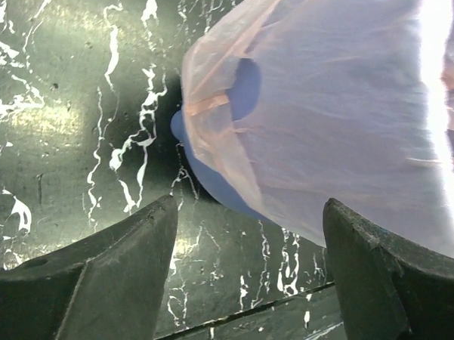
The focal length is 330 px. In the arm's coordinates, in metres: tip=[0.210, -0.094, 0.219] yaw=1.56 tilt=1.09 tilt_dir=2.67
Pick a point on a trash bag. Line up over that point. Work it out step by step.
Trash bag: pixel (319, 71)
Spot straight below the gripper: (106, 187)
Gap right in the image ≈ 0.026 m
Gap up in the image ≈ 0.061 m
Image right, in the arm's axes = (cos(yaw), sin(yaw)) = (cos(1.56), sin(1.56)) = (0.011, 1.000)
Image up, in the arm's axes = (-sin(yaw), cos(yaw)) = (-1.000, 0.011)
Move = gap right * image right + gap up * image up = 0.026 * (0.011, 1.000) + 0.061 * (-1.000, 0.011) = (-0.061, 0.027) m
Goal = tip + move = (0.210, -0.094) + (-0.061, 0.027) = (0.149, -0.067) m
Distance to move = sqrt((-0.061)^2 + 0.027^2) = 0.067 m
Lined up already (within 0.02 m)? 0.067 >= 0.02, so no
